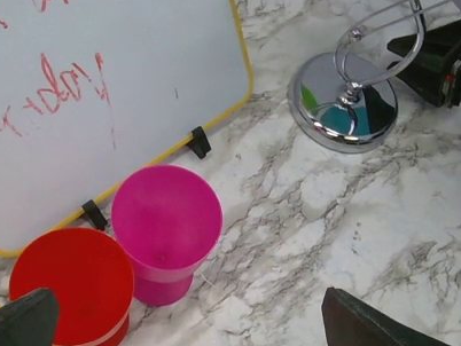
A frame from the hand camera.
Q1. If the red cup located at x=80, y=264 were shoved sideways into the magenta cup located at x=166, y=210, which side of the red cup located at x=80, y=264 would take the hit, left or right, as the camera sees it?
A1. Right.

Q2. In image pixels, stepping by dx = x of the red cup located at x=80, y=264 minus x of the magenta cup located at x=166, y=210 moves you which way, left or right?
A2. Left.

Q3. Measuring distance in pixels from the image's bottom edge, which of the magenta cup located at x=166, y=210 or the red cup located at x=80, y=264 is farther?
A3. The magenta cup.

